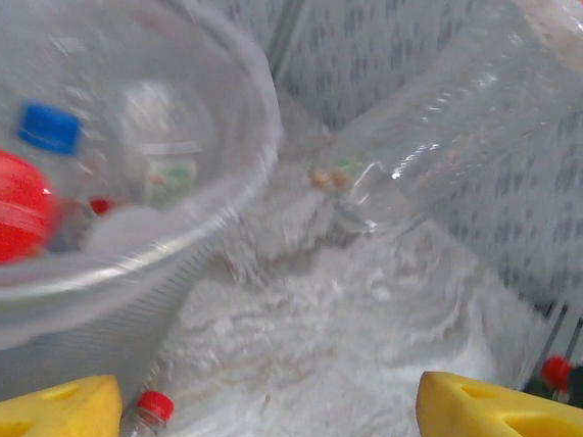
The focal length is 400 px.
(1) If the bottle @ (144, 423) and the blue cap @ (48, 128) swapped places, on which side of the blue cap @ (48, 128) would the bottle @ (144, 423) then be in the image, right or left?
Solution: left
(2) In top-left-origin pixel coordinates, is the y of the bottle @ (144, 423) minus the y of the blue cap @ (48, 128) negative or positive?
Solution: positive
(3) If the blue cap @ (48, 128) drifted to the right in the image, would it gain clearance from the bottle @ (144, 423)?
Solution: no
(4) To stretch a string straight from the camera to one object, which needs the shorter string, the blue cap @ (48, 128) or the bottle @ (144, 423)?
Solution: the blue cap
(5) Would the blue cap @ (48, 128) need a longer hook than the bottle @ (144, 423) to pull it in to the camera?
Solution: no
